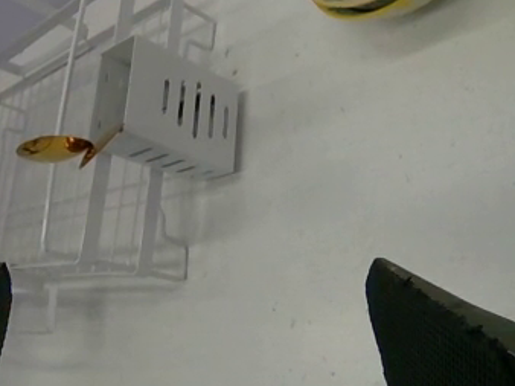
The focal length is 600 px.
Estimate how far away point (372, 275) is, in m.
0.146
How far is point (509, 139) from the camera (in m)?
0.341
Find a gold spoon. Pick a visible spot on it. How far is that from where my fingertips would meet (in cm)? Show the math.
Where the fingertips would meet: at (189, 258), depth ~ 14.9 cm
Gold spoon: at (46, 150), depth ~ 39.7 cm
Forward = object depth - fingertip depth = 39.7 - 14.9 = 24.8 cm
Right of the fingertips ~ -9.7 cm
Down from the fingertips ~ -4.2 cm
Straight-line distance = sqrt(forward**2 + right**2 + down**2) = sqrt(24.8**2 + (-9.7)**2 + (-4.2)**2) = 27.0 cm
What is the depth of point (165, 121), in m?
0.449
